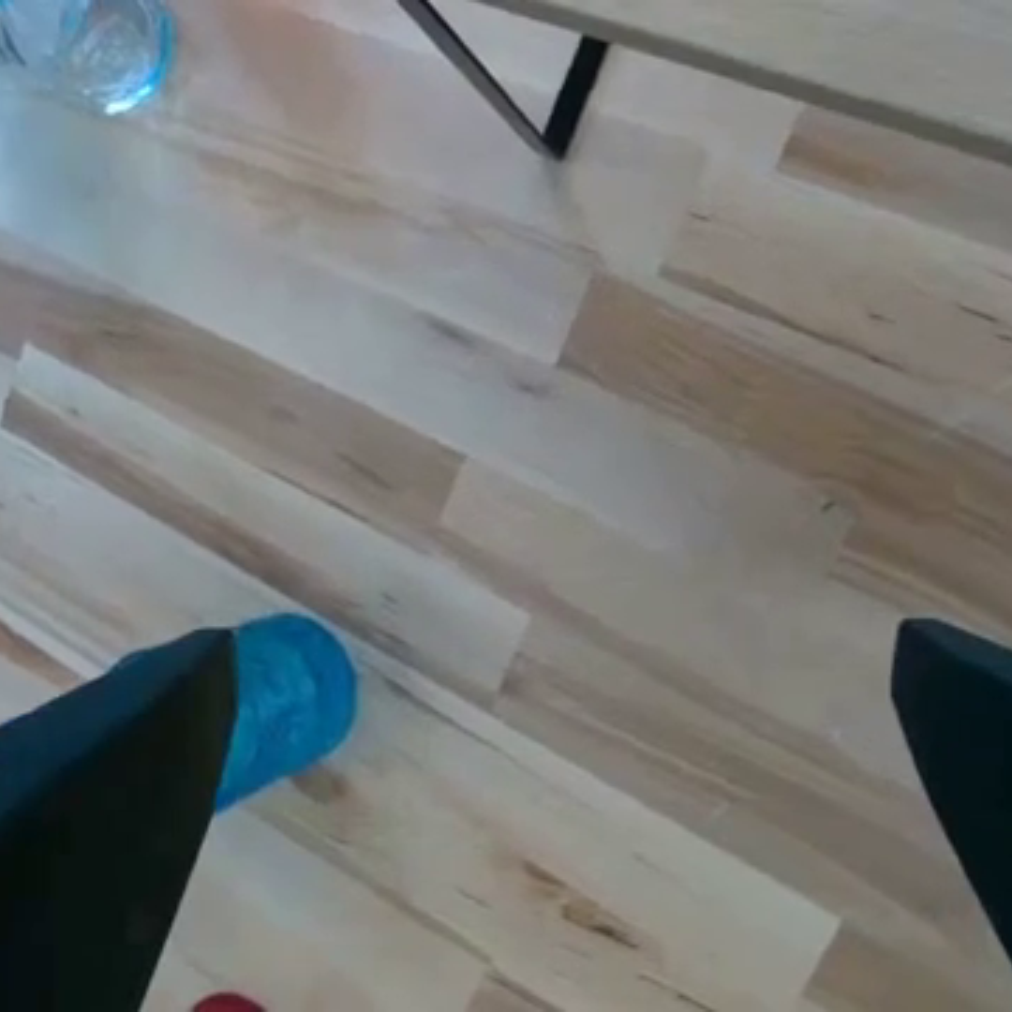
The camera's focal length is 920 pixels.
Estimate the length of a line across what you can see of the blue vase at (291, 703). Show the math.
Physical size ≈ 6.5 cm
Edges: (285, 777), (300, 615)
Size in pixels = √((300 − 285)² + (777 − 615)²) = 163 px
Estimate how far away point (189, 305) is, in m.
0.40
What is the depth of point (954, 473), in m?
0.29
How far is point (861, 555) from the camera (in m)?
0.30
